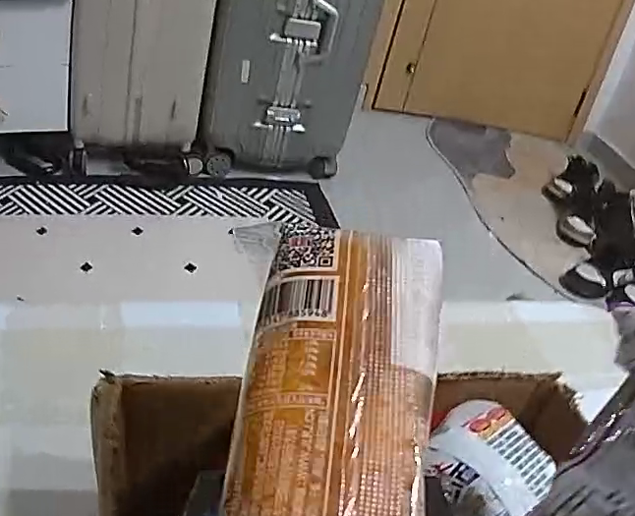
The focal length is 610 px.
Query: Can you tell how far the surface at <548, 158> is from the camera?
Result: 2.54 m.
Query: Which object lies further away from the lens, the surface at <451, 183> or the surface at <4, 317>?
Result: The surface at <451, 183>.
Query: Which is closer to where the photo was taken from, the surface at <35, 208> or the surface at <537, 5>?
Result: The surface at <35, 208>.
Query: Find the distance between the surface at <464, 21> and the camera.
Result: 2.34 m.
Query: Please tell me the depth of the surface at <529, 73> as seen from the camera.
Result: 2.57 m.
